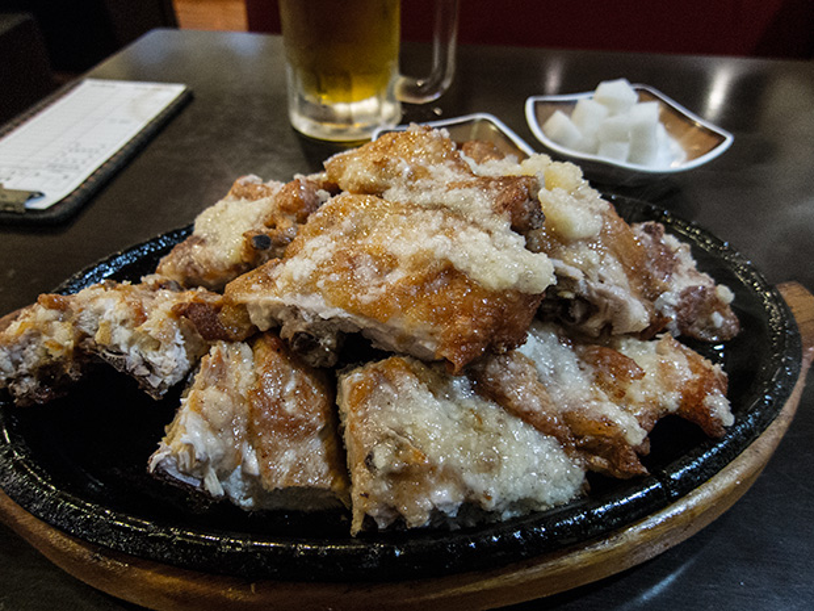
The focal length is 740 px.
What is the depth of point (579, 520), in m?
0.24
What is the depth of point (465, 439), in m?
0.24
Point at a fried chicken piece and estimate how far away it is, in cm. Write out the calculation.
Pixel: (399, 281)
Edges: (229, 284), (549, 281)
Apparent size = √((549 − 229)² + (284 − 281)²) = 320 px
Actual size ≈ 10.8 cm
Depth = focal length × actual size ÷ apparent size = 740 × 10.8 ÷ 320 = 25.0 cm
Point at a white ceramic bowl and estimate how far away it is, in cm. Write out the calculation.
Pixel: (670, 116)
Edges: (528, 121), (730, 145)
Apparent size = √((730 − 528)² + (145 − 121)²) = 203 px
Actual size ≈ 12.6 cm
Depth = focal length × actual size ÷ apparent size = 740 × 12.6 ÷ 203 = 45.9 cm
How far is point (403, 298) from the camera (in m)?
0.24
